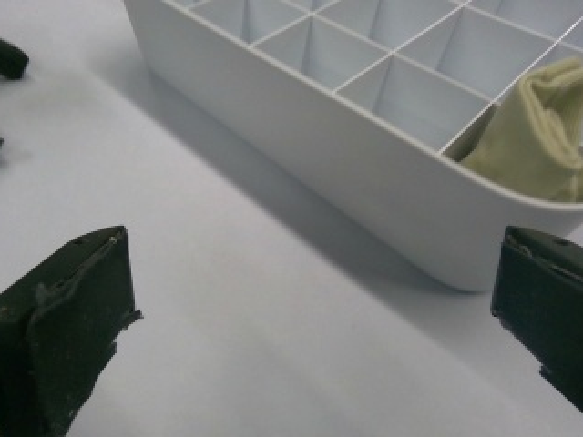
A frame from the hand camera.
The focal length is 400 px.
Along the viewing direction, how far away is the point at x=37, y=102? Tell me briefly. The camera depth at the point at x=37, y=102 is 10.9 inches.
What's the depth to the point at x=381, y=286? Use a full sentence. In camera coordinates, the point at x=381, y=286 has a depth of 7.9 inches.
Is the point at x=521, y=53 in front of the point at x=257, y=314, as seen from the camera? no
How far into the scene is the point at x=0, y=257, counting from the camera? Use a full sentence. The distance from the camera to the point at x=0, y=257 is 8.1 inches.
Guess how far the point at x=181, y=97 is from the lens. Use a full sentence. From where the picture was taken, the point at x=181, y=97 is about 11.2 inches away.
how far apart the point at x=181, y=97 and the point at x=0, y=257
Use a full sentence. The distance of the point at x=181, y=97 from the point at x=0, y=257 is about 6.1 inches.
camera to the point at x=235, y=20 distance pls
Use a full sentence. The camera sees the point at x=235, y=20 at a depth of 11.2 inches.
